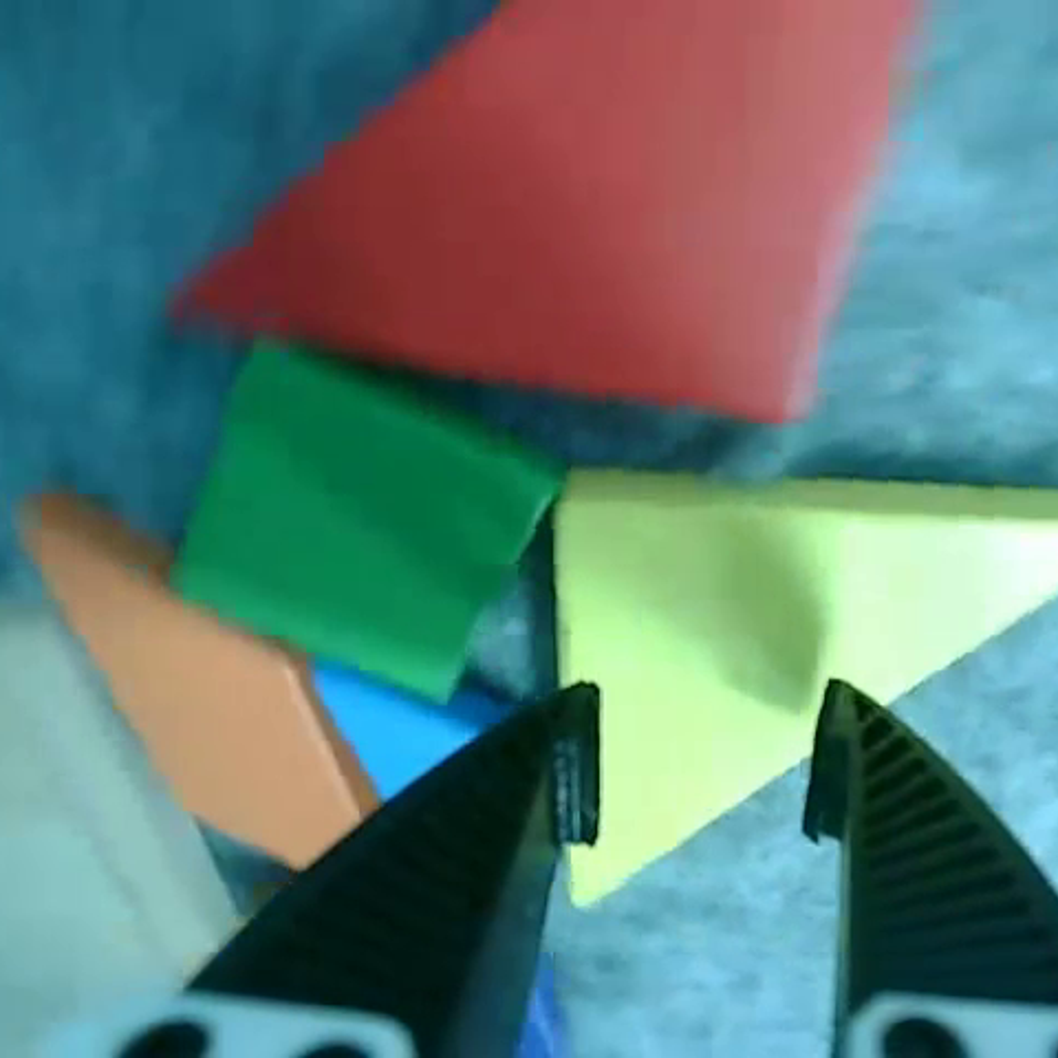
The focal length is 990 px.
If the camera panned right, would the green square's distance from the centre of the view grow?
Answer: yes
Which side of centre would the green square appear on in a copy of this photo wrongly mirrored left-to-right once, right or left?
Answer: right
